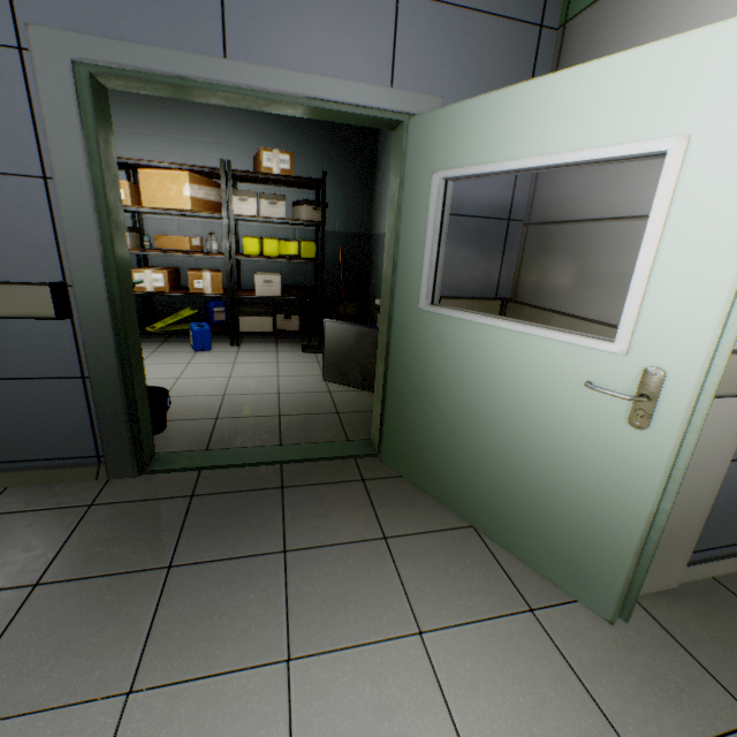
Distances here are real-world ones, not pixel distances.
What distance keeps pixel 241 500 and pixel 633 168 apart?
2.53 metres

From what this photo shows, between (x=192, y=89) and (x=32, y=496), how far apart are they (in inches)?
89.5

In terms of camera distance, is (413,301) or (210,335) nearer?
(413,301)

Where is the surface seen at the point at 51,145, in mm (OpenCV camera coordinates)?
(-1423, -1000, 1653)

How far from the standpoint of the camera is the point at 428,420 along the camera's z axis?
82.8 inches

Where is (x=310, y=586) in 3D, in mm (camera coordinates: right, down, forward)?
(-252, 944, 1594)

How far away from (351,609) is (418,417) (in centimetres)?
103

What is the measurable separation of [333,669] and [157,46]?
263cm

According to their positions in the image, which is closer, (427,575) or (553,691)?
(553,691)

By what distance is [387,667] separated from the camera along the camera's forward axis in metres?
1.31

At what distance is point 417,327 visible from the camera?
2064 millimetres

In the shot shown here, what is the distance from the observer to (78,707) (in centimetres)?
114

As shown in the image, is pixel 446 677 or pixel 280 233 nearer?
pixel 446 677

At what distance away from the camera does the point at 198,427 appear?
9.37ft

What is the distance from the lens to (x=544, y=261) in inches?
84.7

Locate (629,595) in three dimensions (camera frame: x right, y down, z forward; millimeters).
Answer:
(1039, 906, 1468)

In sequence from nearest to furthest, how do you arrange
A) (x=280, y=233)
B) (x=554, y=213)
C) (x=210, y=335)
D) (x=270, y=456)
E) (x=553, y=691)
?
(x=553, y=691), (x=554, y=213), (x=270, y=456), (x=210, y=335), (x=280, y=233)

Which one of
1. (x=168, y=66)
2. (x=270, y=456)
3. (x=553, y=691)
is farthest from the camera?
(x=270, y=456)

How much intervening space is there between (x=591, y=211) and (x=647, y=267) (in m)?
0.79

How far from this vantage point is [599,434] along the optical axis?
1.41 meters

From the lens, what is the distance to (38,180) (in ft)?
5.57

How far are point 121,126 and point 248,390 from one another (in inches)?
154

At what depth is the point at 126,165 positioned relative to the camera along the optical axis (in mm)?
4492
